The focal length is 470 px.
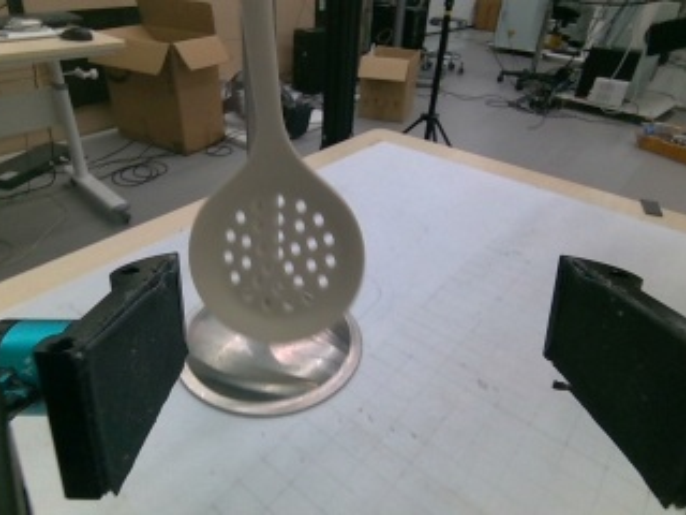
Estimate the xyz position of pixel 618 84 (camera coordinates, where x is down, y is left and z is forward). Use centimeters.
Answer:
(-119.5, -190.0, 329.0)

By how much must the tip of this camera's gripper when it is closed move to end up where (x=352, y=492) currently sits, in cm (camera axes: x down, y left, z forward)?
(13.1, -0.1, 15.8)

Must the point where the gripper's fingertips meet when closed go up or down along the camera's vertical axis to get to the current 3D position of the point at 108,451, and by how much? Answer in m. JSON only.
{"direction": "down", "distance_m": 0.023}

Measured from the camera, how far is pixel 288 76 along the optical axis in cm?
323.1

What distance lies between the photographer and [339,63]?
1.619 m

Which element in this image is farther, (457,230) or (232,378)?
(457,230)

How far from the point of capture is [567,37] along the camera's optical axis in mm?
4549

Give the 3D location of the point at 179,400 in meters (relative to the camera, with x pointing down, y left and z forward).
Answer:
(0.099, 0.114, 0.316)

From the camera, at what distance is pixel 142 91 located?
7.242ft

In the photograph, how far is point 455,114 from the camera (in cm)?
322.6

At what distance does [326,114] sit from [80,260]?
1.395 metres

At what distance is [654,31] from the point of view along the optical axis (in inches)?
14.90

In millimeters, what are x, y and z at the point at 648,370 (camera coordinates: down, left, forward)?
(16, -44, 69)

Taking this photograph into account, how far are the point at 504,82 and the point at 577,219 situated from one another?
391.9 cm

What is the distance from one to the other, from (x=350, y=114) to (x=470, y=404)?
1527mm

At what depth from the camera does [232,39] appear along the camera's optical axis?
2.534 metres

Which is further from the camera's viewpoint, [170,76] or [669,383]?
[170,76]

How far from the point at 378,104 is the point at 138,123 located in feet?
4.585

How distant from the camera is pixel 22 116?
162.7 cm

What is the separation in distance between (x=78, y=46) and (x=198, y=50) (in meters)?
0.794

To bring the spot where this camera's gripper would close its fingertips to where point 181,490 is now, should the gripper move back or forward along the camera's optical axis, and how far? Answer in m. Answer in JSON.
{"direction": "forward", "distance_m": 0.150}

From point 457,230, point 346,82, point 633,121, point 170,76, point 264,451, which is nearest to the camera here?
point 264,451

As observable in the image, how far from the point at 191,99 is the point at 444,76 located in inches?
102.99

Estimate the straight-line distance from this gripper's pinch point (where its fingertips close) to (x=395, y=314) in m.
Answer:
0.303

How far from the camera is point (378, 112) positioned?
2884 millimetres

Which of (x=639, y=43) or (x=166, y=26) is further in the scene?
(x=639, y=43)

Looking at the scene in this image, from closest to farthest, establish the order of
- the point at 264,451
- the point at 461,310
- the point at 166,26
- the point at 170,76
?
1. the point at 264,451
2. the point at 461,310
3. the point at 170,76
4. the point at 166,26
